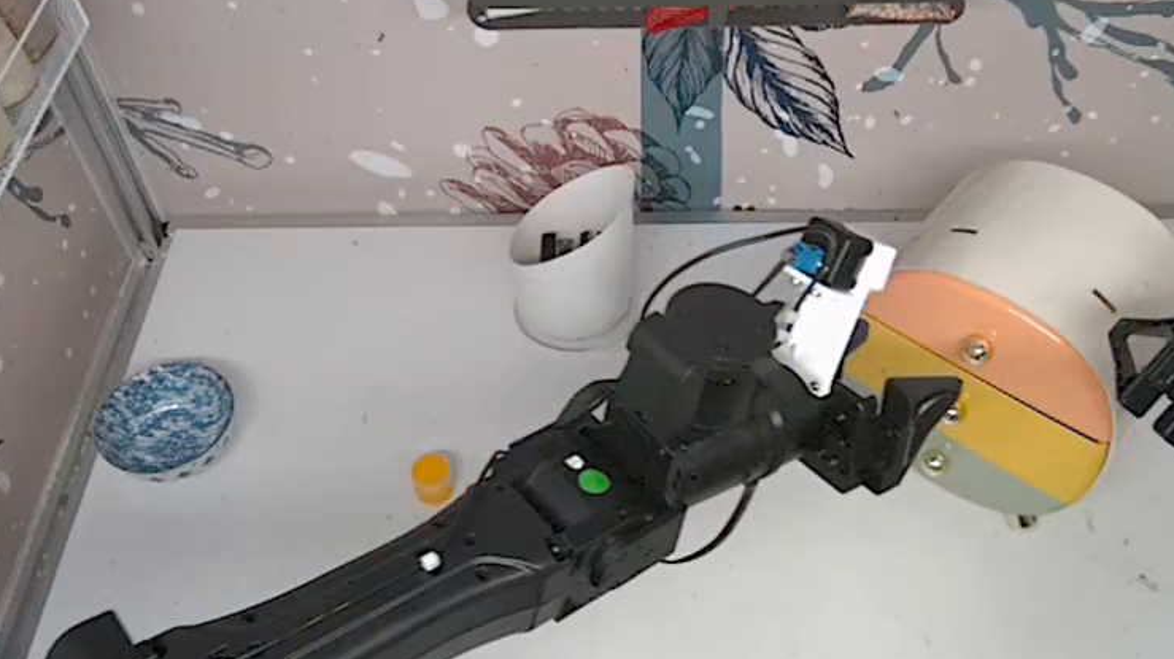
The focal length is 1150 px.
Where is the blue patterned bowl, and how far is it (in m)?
(167, 420), 1.048 m
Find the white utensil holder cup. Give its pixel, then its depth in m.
(572, 237), 1.108 m
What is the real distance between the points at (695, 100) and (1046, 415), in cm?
50.1
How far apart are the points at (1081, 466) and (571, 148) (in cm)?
61.4
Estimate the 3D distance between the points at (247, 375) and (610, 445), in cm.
60.8
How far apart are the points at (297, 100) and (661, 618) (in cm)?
62.9
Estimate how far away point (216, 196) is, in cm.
124.3
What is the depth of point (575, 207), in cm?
108.0
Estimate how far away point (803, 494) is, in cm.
67.3
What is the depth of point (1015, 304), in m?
0.828
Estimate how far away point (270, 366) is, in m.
1.093
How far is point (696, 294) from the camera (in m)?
0.581
